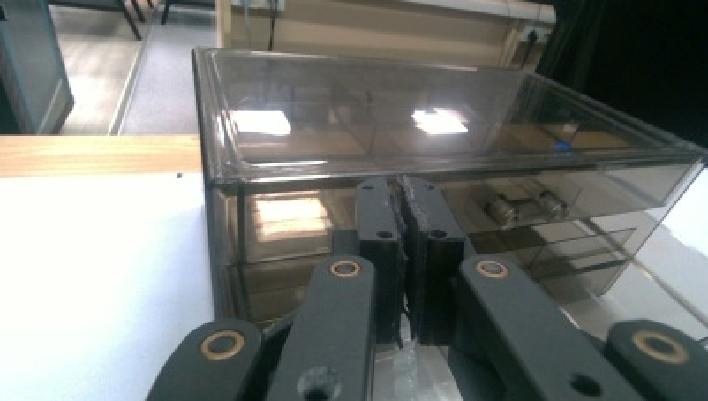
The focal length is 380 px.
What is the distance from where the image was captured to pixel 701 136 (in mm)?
1007

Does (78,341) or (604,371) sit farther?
(78,341)

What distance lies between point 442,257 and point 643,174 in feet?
0.497

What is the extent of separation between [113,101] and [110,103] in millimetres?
25

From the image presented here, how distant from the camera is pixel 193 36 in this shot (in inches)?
123.85

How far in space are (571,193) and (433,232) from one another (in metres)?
0.111

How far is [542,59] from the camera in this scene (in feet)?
4.381

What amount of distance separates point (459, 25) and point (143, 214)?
141.0 cm

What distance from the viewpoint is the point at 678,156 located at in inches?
7.04

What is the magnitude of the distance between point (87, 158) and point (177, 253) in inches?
6.70

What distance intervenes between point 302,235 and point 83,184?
0.747 feet

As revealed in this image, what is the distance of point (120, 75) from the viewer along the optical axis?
2.193m

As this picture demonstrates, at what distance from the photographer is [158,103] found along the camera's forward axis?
1.970 meters

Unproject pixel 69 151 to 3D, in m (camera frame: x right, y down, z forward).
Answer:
(-0.241, -0.042, 0.324)

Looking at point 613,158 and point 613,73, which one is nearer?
point 613,158

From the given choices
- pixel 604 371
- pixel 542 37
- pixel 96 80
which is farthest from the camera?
pixel 96 80

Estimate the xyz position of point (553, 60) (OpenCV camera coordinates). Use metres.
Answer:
(0.680, -0.475, 1.301)

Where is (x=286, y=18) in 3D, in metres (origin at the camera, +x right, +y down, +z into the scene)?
(-0.225, -0.609, 1.288)

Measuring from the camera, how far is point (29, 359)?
0.160m

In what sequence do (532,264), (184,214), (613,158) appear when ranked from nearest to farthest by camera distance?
1. (613,158)
2. (532,264)
3. (184,214)

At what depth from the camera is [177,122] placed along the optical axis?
182.3 centimetres

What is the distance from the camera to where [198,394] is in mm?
50

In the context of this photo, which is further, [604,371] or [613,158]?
[613,158]
